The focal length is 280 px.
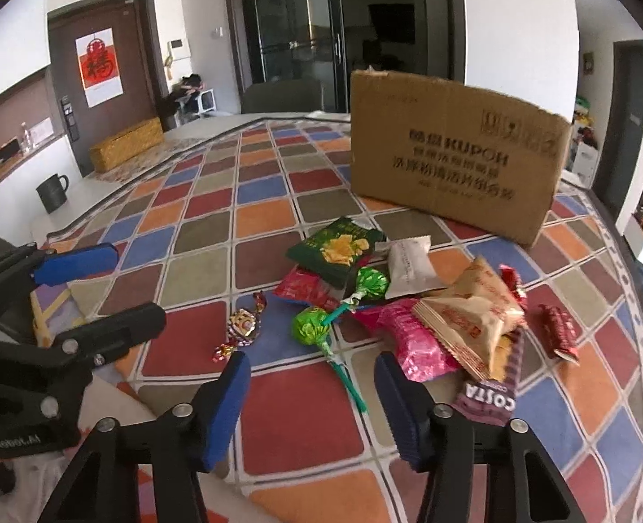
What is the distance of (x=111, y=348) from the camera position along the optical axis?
0.266ft

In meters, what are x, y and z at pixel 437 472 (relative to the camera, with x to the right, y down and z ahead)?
(0.029, 0.050, 0.048)

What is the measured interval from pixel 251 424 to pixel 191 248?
0.668 feet

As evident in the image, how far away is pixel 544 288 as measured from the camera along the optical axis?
0.20 m

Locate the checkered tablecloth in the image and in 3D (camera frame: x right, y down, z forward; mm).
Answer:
(219, 224), at (-119, -45, 307)

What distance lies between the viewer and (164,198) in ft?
1.28

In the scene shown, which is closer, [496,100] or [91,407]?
[91,407]

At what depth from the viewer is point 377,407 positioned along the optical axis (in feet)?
0.47

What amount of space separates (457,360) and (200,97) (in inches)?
91.48

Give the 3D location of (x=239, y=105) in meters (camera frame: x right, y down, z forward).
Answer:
(-0.617, -1.214, 1.832)

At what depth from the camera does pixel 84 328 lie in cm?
7.5

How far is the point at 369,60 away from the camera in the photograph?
292.5 cm

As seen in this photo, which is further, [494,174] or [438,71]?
[438,71]

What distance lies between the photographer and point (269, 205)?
0.33 meters

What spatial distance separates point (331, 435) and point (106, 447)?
11.8 centimetres

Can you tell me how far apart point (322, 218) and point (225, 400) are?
0.24m

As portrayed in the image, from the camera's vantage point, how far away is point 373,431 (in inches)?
5.21
